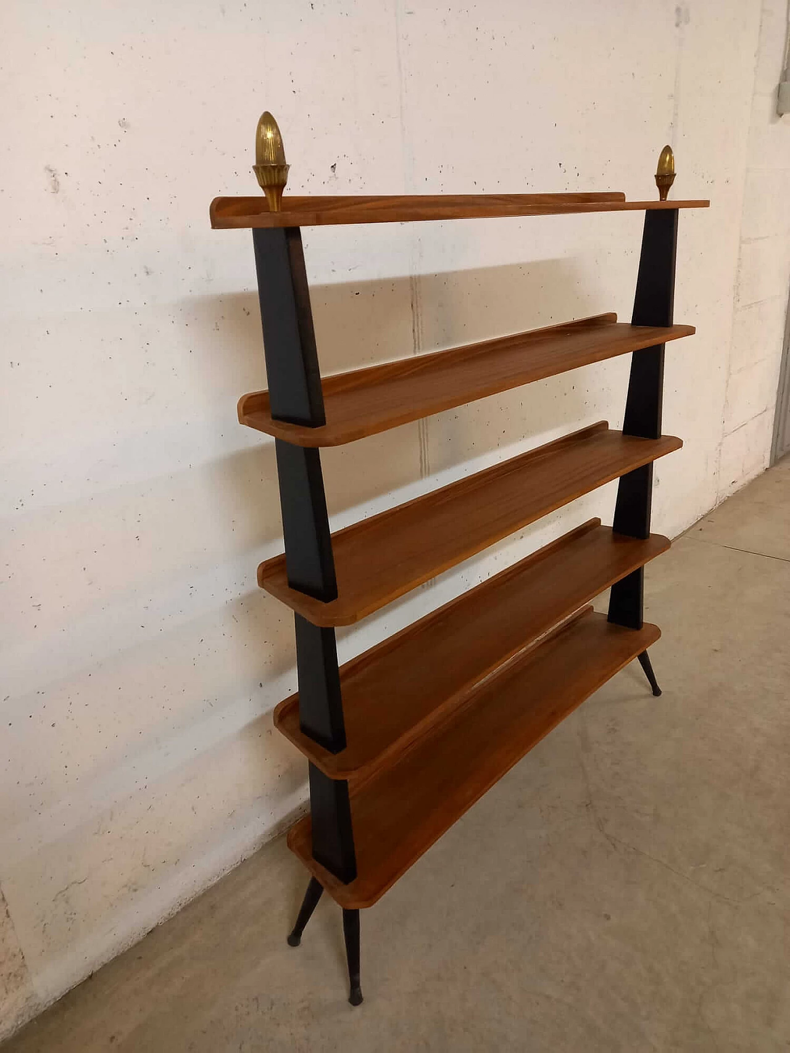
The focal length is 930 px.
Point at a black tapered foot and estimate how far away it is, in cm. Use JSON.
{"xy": [353, 954], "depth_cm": 178.2}
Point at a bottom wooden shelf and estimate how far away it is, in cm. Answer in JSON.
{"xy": [471, 752], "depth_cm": 204.8}
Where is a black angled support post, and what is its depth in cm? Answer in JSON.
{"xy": [305, 522], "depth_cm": 157.0}
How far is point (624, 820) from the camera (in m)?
2.152
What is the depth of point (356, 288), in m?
1.958
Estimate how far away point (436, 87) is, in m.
1.981
